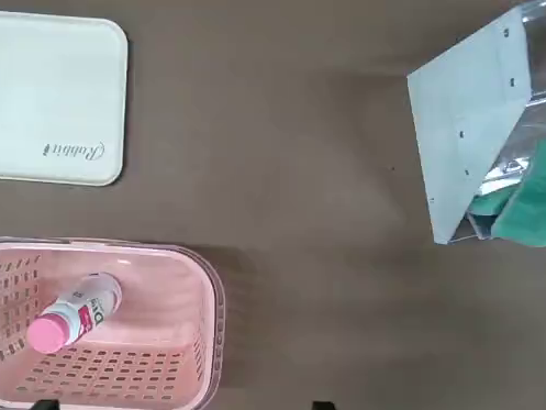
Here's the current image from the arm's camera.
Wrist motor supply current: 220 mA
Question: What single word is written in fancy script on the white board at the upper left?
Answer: Rabbit

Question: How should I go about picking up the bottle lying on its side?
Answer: Grip it gently around the middle of its body so it doesn't roll or get squashed.

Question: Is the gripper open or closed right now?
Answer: It looks open, with two dark tips set well apart at the bottom edge of the photo.

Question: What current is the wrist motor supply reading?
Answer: 220 mA

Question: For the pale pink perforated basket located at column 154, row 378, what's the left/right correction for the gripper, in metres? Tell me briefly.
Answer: For the pale pink perforated basket located at column 154, row 378: 0.074 m left.

